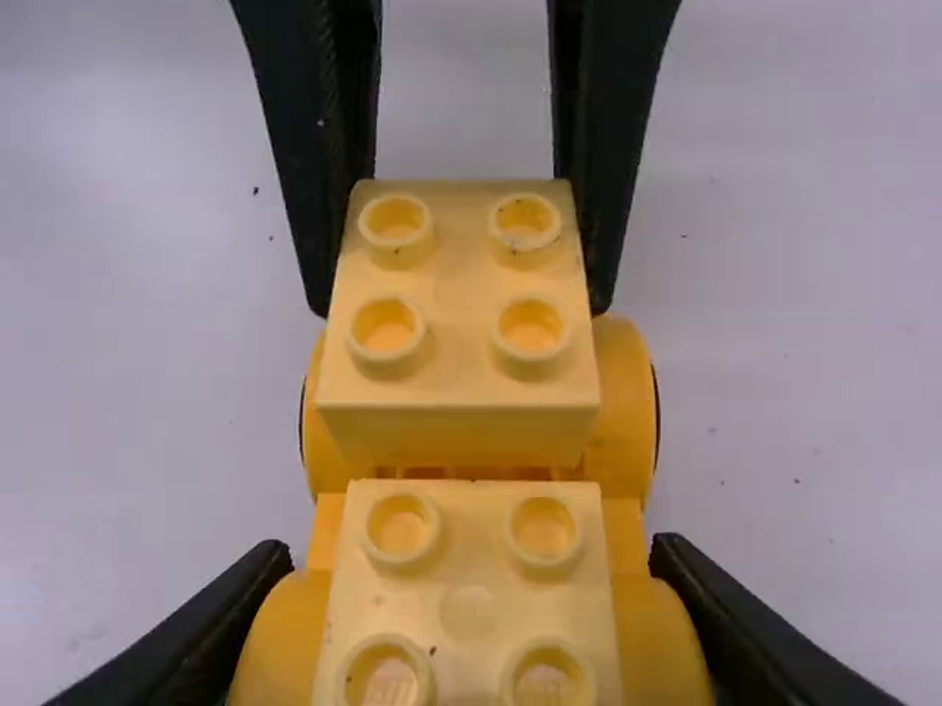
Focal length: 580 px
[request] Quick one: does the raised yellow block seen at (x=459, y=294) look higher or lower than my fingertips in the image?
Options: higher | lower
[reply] higher
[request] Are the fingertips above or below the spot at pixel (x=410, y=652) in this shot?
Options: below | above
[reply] above
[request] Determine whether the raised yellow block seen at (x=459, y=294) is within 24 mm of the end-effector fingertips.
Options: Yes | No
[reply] No
